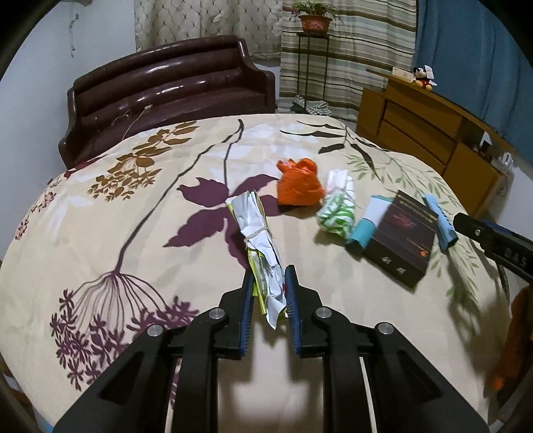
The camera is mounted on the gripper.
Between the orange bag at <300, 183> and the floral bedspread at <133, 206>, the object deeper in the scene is the floral bedspread.
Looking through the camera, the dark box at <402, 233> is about 14 cm away.
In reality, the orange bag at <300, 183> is 4 cm wide.
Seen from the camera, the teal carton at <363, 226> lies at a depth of 16 cm.
